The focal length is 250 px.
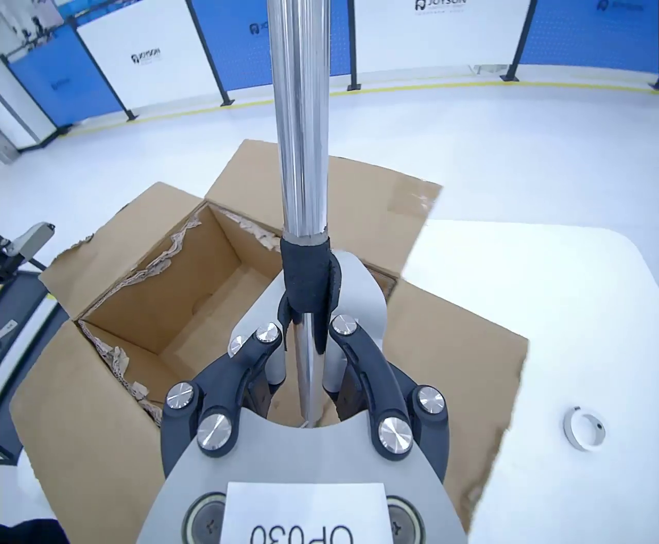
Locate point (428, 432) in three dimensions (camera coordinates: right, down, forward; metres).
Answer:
(0.032, 0.048, 0.066)

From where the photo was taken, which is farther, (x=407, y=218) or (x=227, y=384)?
(x=407, y=218)

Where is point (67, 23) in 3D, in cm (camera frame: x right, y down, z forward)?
(-263.1, -253.7, 227.3)

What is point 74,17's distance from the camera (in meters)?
2.231

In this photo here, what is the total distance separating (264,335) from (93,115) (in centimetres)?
469.8

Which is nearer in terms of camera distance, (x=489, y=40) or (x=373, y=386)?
(x=373, y=386)

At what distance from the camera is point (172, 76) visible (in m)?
2.679

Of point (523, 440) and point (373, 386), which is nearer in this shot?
point (373, 386)

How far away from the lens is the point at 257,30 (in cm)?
220.9

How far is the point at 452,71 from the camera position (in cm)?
221.9

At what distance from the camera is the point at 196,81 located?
105.87 inches

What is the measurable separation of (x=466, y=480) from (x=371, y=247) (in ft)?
0.679

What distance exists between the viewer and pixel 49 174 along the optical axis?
2521mm

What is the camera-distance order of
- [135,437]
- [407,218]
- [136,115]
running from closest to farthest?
1. [135,437]
2. [407,218]
3. [136,115]

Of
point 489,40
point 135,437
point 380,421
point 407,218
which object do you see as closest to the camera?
point 380,421

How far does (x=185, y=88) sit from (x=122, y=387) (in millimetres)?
3541

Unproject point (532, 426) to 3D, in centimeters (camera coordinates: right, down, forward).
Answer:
(27.3, 20.6, 27.7)

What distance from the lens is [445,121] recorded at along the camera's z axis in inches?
72.83

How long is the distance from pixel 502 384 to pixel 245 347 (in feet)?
0.686

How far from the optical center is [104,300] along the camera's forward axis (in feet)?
0.976

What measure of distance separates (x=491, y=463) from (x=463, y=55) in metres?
3.073

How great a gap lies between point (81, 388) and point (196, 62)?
11.033ft

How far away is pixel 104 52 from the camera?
2509 mm
